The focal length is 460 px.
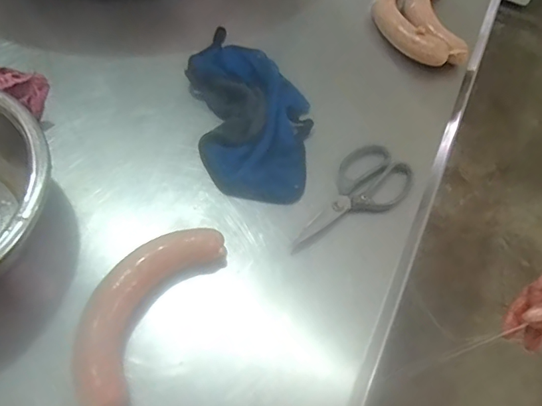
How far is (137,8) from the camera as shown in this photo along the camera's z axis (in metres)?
0.833

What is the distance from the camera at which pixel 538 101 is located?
1.882 meters

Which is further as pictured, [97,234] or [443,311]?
[443,311]

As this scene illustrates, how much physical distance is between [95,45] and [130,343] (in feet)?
1.910

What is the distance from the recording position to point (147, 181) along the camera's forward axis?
60.6cm

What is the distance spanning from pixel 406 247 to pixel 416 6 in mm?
446

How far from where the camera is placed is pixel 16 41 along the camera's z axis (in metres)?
0.764

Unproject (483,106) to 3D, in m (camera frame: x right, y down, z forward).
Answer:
(0.851, -0.387, 1.846)

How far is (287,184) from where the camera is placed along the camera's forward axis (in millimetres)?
607

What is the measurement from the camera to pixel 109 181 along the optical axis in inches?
23.76

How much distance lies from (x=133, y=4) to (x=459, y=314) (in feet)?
3.927

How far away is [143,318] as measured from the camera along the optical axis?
1.590 feet

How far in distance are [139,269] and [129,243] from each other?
0.072m

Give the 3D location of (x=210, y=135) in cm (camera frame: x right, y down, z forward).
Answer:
(-8.0, -9.0, 61.8)

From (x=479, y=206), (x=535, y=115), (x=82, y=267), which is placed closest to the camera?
(x=82, y=267)

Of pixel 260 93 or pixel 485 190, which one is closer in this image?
pixel 260 93

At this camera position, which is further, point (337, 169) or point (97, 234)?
point (337, 169)

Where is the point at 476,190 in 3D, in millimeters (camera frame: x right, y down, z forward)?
(739, -44, 1659)

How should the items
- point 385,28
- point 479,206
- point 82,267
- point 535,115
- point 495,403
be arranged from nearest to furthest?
point 82,267 < point 385,28 < point 495,403 < point 479,206 < point 535,115

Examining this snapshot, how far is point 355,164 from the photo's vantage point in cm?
62.7

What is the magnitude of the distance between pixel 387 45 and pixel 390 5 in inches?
2.52

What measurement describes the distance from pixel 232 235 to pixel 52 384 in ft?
0.811

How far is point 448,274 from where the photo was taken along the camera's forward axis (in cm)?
143.2
